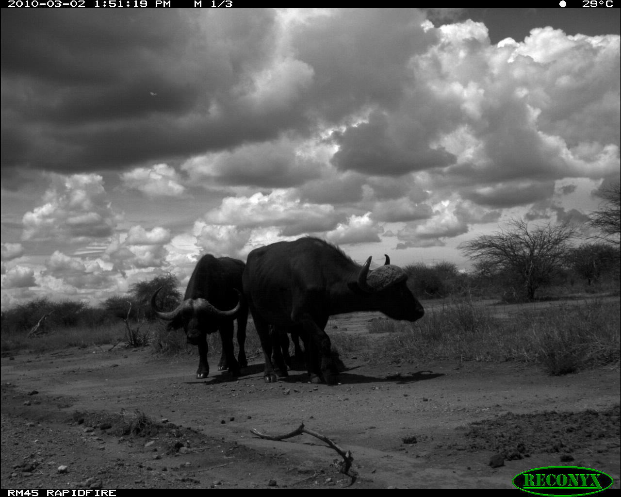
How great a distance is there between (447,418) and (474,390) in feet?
5.25

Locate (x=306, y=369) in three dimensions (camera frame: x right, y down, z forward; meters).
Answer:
(-0.08, 2.22, 10.68)

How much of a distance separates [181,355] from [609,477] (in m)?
11.9

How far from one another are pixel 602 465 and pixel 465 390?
342 cm

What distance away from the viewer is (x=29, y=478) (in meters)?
4.84

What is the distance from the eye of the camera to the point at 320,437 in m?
3.85

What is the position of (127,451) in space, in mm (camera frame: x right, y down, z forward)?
(-1781, 1980, 5660)

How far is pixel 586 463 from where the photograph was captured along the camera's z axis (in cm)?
380

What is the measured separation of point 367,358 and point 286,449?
5.49 metres

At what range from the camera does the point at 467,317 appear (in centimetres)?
1052

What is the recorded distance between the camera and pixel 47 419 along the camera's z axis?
7.87m

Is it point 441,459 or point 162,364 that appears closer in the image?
point 441,459

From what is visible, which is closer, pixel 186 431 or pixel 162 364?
pixel 186 431

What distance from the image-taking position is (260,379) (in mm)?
9828

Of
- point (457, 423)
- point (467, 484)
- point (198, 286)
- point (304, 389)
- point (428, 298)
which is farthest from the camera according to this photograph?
point (428, 298)

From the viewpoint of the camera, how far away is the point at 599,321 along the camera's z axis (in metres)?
7.54

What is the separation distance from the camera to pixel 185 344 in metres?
14.4

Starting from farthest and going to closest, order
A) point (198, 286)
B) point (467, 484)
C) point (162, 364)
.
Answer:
1. point (162, 364)
2. point (198, 286)
3. point (467, 484)

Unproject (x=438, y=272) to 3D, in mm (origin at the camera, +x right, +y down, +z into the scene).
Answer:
(4505, 829, 20453)

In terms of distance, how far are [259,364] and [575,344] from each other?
666 centimetres

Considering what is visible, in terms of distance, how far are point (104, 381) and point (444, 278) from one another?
491 inches

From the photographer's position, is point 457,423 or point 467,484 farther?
point 457,423

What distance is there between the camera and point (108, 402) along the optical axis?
29.2ft
